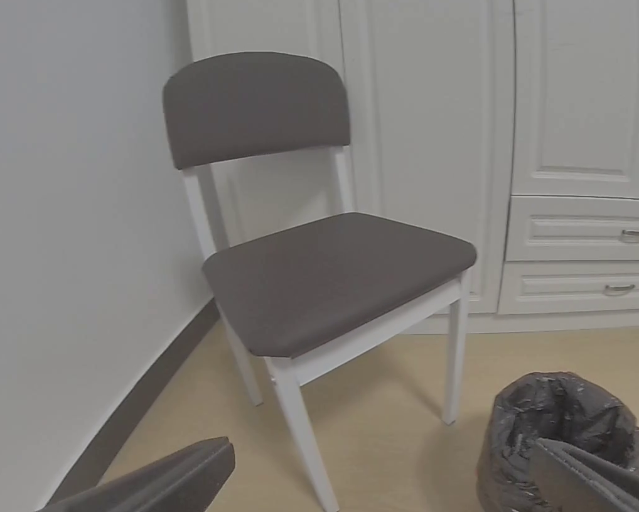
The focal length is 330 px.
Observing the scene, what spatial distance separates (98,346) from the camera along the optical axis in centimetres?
72.9

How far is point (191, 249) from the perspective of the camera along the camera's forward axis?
1.15 meters

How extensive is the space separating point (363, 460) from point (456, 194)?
0.67 meters

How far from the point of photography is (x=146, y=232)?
93.9 centimetres

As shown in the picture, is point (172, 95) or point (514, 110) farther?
point (514, 110)

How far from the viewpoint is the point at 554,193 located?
2.272 ft

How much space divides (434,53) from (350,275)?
0.57m

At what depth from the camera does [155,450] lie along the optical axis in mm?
711

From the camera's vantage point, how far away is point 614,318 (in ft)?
2.53

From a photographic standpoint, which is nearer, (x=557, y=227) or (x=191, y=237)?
(x=557, y=227)

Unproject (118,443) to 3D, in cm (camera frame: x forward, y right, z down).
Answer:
(71.6, -54.6, 47.0)

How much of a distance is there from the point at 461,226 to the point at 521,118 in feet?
1.02

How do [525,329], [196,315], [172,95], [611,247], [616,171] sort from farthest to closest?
1. [196,315]
2. [525,329]
3. [611,247]
4. [616,171]
5. [172,95]

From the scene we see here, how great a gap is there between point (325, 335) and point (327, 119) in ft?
1.69

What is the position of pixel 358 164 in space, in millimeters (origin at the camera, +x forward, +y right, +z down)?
(806, 94, -232)

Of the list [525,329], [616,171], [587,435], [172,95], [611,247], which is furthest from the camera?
[525,329]

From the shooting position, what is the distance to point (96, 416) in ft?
2.23

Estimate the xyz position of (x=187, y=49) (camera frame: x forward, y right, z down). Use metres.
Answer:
(1.086, -0.505, -0.760)

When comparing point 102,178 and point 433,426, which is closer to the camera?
point 433,426

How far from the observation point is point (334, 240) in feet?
1.94

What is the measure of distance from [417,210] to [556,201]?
369 millimetres

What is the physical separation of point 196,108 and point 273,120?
0.15m

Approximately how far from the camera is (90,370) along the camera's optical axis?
0.69m
